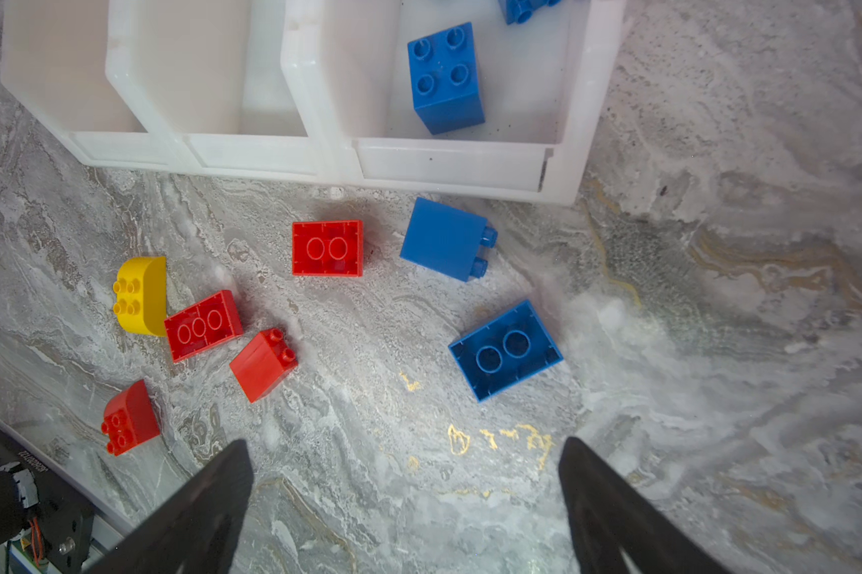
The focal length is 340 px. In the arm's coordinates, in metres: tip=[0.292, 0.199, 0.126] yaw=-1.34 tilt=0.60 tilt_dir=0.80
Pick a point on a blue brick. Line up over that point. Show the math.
Blue brick: at (508, 351)
Where the gripper would land: (458, 371)
Offset right in the picture ≈ 0.024 m
Offset up in the picture ≈ 0.011 m
Picture right, in the arm's axes = (cos(yaw), sin(yaw)) = (cos(-1.34), sin(-1.34)) = (0.229, -0.973)
Picture up, in the arm's axes = (-sin(yaw), cos(yaw)) = (0.973, 0.229)
Move = offset right × picture right + offset up × picture up = 0.024 × (0.229, -0.973) + 0.011 × (0.973, 0.229) = (0.016, -0.021) m
Target = tip + move = (0.292, 0.199) + (0.016, -0.021) = (0.308, 0.178) m
Length of the move = √(0.016² + (-0.021)²) = 0.026 m
Lined up before moving (within 0.02 m)? 0.026 ≥ 0.02, so no
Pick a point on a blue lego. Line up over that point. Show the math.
Blue lego: at (448, 233)
Where the gripper would land: (458, 371)
Offset right in the picture ≈ -0.004 m
Offset up in the picture ≈ 0.068 m
Picture right, in the arm's axes = (cos(yaw), sin(yaw)) = (cos(-1.34), sin(-1.34)) = (0.229, -0.973)
Picture up, in the arm's axes = (-sin(yaw), cos(yaw)) = (0.973, 0.229)
Move = offset right × picture right + offset up × picture up = -0.004 × (0.229, -0.973) + 0.068 × (0.973, 0.229) = (0.065, 0.019) m
Target = tip + move = (0.292, 0.199) + (0.065, 0.019) = (0.357, 0.218) m
Length of the move = √(0.065² + 0.019²) = 0.068 m
Lined up before moving (within 0.02 m)? 0.068 ≥ 0.02, so no
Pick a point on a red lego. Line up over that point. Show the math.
Red lego: at (206, 323)
Where the gripper would land: (458, 371)
Offset right in the picture ≈ -0.183 m
Offset up in the picture ≈ 0.015 m
Picture right, in the arm's axes = (cos(yaw), sin(yaw)) = (cos(-1.34), sin(-1.34)) = (0.229, -0.973)
Picture up, in the arm's axes = (-sin(yaw), cos(yaw)) = (0.973, 0.229)
Move = offset right × picture right + offset up × picture up = -0.183 × (0.229, -0.973) + 0.015 × (0.973, 0.229) = (-0.027, 0.181) m
Target = tip + move = (0.292, 0.199) + (-0.027, 0.181) = (0.265, 0.380) m
Length of the move = √((-0.027)² + 0.181²) = 0.183 m
Lined up before moving (within 0.02 m)? 0.183 ≥ 0.02, so no
